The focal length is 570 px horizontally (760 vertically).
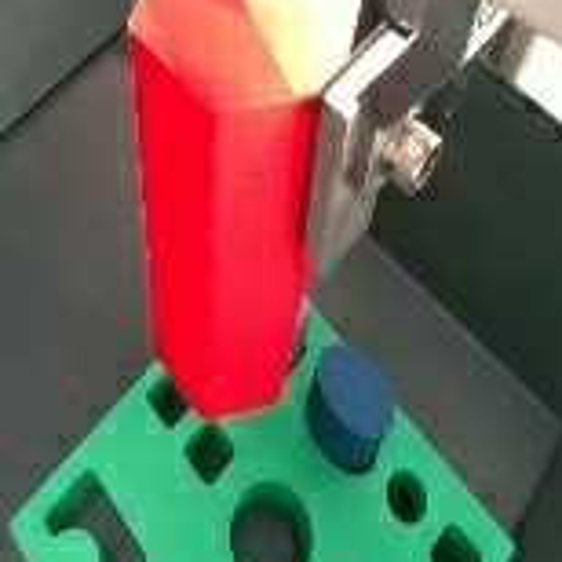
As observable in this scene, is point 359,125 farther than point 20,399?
No

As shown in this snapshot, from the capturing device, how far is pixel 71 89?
543 mm

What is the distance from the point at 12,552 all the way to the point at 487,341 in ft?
1.259

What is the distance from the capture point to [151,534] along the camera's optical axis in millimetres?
356

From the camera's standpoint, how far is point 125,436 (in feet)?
1.234

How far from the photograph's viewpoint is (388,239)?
503 mm

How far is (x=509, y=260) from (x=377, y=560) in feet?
0.637

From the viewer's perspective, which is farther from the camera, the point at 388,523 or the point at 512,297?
the point at 512,297

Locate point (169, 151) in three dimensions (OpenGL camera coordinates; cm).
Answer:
(-2.5, 2.2, -12.7)

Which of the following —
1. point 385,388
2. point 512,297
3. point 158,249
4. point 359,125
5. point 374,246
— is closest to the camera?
point 359,125

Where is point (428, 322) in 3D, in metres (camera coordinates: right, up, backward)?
(0.122, -0.026, -0.490)

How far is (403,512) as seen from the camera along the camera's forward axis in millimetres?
417

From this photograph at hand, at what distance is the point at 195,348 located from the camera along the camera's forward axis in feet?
0.535

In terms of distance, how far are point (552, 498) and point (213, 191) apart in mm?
400

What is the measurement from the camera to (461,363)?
479 mm

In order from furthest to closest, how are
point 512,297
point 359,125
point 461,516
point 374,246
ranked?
point 374,246 → point 512,297 → point 461,516 → point 359,125

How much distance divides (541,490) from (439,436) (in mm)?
77

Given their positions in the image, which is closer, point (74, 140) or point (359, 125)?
point (359, 125)

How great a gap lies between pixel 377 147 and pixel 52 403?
1.251ft

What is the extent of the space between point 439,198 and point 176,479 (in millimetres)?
256

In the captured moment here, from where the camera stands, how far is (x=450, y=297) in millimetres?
486

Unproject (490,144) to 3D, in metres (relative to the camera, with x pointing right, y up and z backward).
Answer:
(0.147, 0.073, -0.415)

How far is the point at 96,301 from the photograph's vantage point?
0.463 m
